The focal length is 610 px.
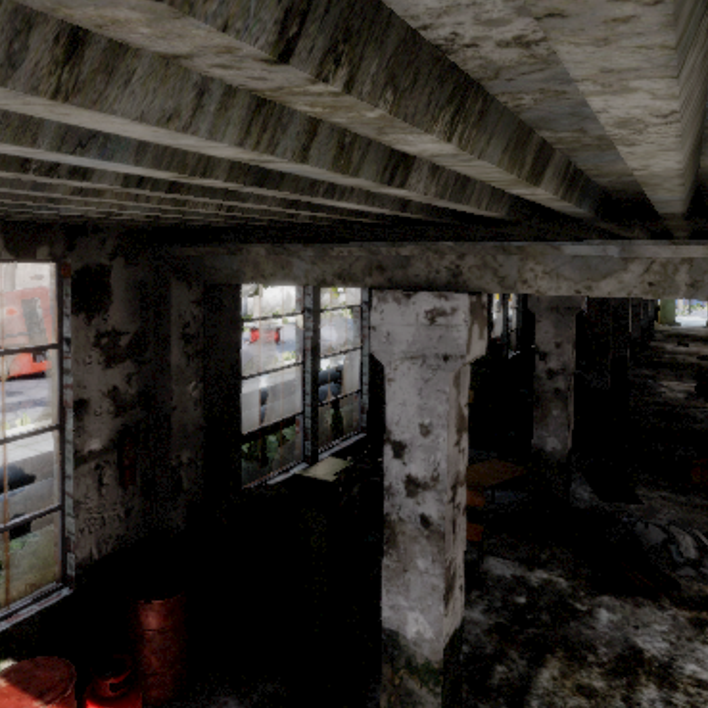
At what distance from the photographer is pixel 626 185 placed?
12.7ft

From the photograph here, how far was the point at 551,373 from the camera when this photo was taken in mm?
10538

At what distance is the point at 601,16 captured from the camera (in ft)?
2.50

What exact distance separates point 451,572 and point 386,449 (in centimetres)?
115

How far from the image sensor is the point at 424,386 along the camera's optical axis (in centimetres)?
510

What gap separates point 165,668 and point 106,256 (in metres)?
3.96

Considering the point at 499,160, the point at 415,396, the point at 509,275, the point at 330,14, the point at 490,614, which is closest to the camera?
the point at 330,14

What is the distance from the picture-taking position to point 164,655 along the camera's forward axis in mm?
5943

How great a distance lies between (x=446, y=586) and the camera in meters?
5.31

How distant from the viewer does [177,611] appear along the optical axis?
598 centimetres

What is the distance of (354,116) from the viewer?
1279 millimetres

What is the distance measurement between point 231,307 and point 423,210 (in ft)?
12.9

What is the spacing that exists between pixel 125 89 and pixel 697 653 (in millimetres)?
8210

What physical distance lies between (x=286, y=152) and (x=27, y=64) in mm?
885

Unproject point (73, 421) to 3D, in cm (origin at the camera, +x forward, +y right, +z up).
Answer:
(568, -265, -61)

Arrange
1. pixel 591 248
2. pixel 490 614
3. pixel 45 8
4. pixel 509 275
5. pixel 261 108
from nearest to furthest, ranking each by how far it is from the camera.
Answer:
pixel 45 8
pixel 261 108
pixel 591 248
pixel 509 275
pixel 490 614

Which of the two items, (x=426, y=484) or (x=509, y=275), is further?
(x=426, y=484)

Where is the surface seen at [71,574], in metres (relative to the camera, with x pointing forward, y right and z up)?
(5.92, -2.72, -2.08)

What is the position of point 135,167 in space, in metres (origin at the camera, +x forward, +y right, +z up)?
(2.00, -0.75, 0.64)

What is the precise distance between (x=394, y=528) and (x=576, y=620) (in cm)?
363

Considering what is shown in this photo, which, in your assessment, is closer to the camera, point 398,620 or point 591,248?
point 591,248

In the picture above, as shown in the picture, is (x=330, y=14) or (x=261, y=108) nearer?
(x=330, y=14)

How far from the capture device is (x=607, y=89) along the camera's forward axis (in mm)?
1097
